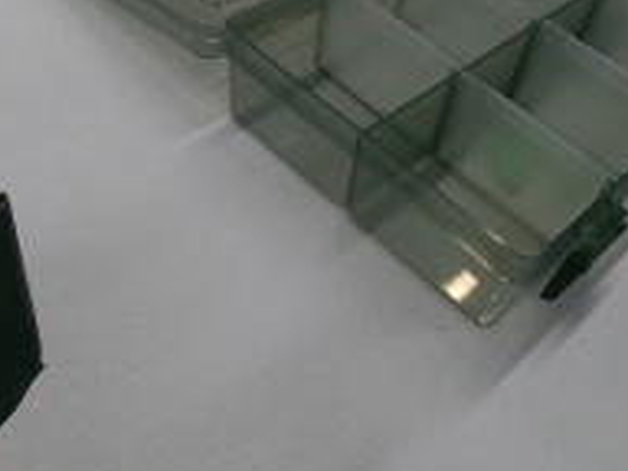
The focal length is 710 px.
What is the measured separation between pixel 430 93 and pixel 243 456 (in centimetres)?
12.7

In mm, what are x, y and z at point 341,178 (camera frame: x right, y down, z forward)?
(9, -19, 237)

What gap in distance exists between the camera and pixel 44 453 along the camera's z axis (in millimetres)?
186

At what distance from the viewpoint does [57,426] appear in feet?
0.626

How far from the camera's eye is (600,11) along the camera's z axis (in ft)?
0.960

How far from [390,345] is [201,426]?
0.062 metres

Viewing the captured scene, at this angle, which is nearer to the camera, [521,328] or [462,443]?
[462,443]

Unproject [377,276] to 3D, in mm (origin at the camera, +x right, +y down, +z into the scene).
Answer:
(21, 14, 234)

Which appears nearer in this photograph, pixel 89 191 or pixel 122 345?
pixel 122 345

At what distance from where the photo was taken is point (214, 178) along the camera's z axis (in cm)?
25.3

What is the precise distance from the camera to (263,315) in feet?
0.721

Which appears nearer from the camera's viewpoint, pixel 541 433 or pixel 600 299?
pixel 541 433

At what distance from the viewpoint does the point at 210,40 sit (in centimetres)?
25.0

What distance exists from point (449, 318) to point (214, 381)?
77mm

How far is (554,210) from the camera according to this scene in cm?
23.7

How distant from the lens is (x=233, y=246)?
235mm

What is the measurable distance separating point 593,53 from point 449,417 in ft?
0.460

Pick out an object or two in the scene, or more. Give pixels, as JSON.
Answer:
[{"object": "box", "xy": [518, 86]}]
